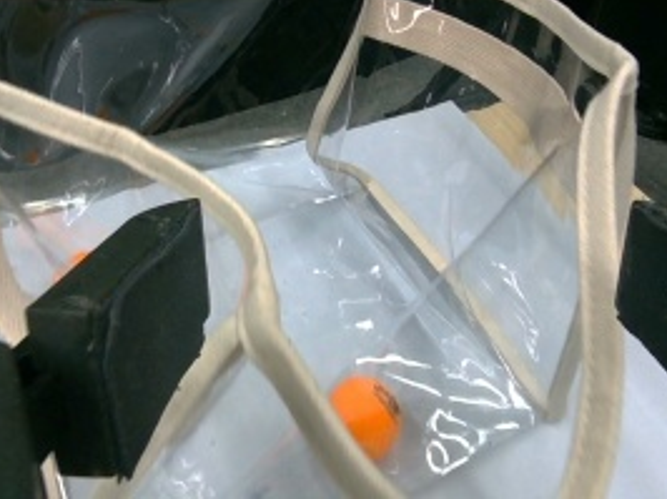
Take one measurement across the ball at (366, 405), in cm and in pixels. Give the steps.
Real size ≈ 4.1 cm
Edge pixels: (346, 376), (395, 446)
Apparent size = sqrt((395 - 346)^2 + (446 - 376)^2) = 85 px
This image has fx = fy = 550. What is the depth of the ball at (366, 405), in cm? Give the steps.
Distance = focal length * real size / apparent size = 550 * 4.1 / 85 = 26.5 cm
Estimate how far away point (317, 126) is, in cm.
34.7
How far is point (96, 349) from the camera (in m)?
0.064
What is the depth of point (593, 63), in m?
0.185
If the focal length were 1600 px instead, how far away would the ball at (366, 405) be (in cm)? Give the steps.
Distance = focal length * real size / apparent size = 1600 * 4.1 / 85 = 77.2 cm
